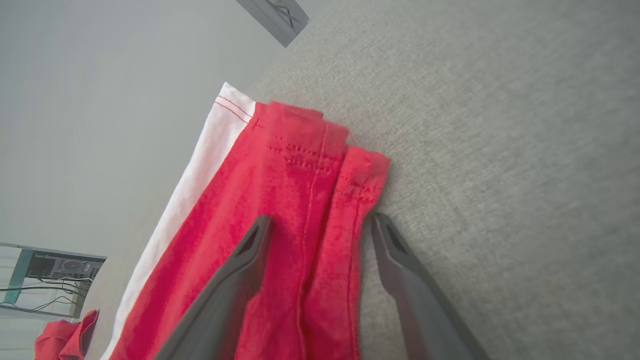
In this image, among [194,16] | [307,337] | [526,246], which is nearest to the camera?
[526,246]

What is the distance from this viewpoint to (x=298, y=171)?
11.3 cm

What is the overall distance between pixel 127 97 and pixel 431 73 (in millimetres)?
602

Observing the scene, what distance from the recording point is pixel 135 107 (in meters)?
0.52

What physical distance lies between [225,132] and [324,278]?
12.9 cm

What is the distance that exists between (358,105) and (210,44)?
44.9 cm

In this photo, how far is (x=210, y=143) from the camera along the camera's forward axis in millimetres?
176

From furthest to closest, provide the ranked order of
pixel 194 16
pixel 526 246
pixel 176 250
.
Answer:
pixel 194 16 → pixel 176 250 → pixel 526 246

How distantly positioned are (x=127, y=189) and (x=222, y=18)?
1.815 feet

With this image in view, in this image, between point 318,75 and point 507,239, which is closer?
point 507,239

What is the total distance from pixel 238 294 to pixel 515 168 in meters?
0.10

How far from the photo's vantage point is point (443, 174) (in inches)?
3.75

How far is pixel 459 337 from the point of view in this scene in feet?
0.18

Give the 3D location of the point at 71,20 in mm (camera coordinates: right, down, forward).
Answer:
(-404, -261, 382)

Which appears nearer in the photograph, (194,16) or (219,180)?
(219,180)

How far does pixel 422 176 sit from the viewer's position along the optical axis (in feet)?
0.33

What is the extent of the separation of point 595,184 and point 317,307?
0.10 meters

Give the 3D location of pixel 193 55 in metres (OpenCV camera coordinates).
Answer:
(-0.241, -0.240, 0.474)

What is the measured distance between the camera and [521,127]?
85mm

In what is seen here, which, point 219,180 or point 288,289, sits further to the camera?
point 219,180

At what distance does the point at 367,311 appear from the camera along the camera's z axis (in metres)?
0.09

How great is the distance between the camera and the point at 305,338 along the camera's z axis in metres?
0.09

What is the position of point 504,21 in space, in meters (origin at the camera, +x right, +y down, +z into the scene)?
(0.083, -0.071, 0.106)
